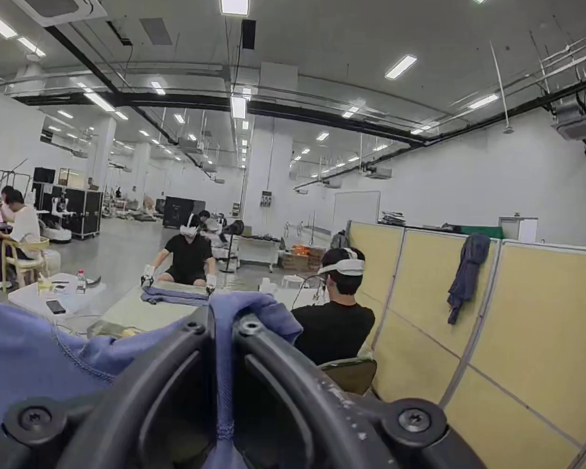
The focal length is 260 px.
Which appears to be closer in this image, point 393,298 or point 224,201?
point 393,298

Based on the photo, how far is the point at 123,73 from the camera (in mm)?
4814

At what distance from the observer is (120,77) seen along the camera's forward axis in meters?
4.42

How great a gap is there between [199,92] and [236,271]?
4373 millimetres

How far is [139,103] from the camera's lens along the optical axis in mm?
4887

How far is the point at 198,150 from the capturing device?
7273 millimetres

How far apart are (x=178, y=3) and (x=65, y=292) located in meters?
5.43

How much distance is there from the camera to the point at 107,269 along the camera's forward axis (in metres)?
3.73

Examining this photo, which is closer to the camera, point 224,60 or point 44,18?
point 44,18

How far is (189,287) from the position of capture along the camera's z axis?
2573 mm

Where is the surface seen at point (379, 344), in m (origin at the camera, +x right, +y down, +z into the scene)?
(0.777, 0.950, 2.152)

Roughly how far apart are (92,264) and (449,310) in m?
5.06

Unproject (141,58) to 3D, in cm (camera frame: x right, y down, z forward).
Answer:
(-395.9, -478.8, 521.1)

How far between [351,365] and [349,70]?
23.067ft

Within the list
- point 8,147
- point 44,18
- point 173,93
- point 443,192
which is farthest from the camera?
point 443,192

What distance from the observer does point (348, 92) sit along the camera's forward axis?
22.544ft

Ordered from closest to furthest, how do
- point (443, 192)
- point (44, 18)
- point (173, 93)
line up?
point (44, 18) → point (173, 93) → point (443, 192)

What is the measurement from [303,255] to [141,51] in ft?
22.29

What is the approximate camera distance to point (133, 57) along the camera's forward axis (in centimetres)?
513.6

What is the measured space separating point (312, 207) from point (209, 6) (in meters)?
5.93

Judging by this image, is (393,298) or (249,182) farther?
(249,182)

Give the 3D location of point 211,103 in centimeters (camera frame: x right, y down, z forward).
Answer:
(-174.7, -294.3, 522.4)

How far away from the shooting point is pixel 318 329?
1.22 meters
